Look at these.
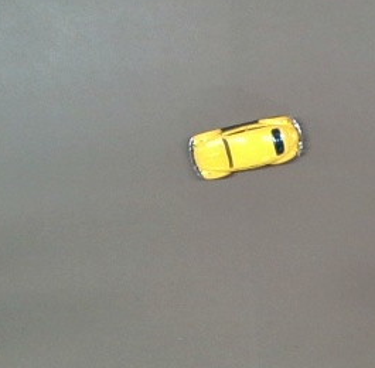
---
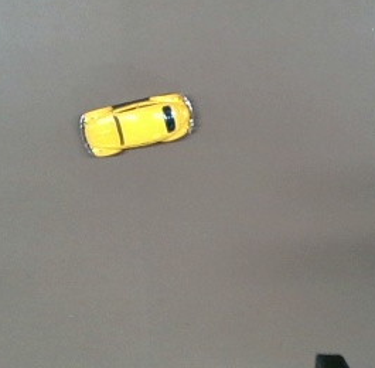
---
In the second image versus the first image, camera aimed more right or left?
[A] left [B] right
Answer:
B
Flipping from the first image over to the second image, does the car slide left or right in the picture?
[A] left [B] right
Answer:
A
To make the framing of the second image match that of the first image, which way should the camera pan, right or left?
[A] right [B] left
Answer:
B
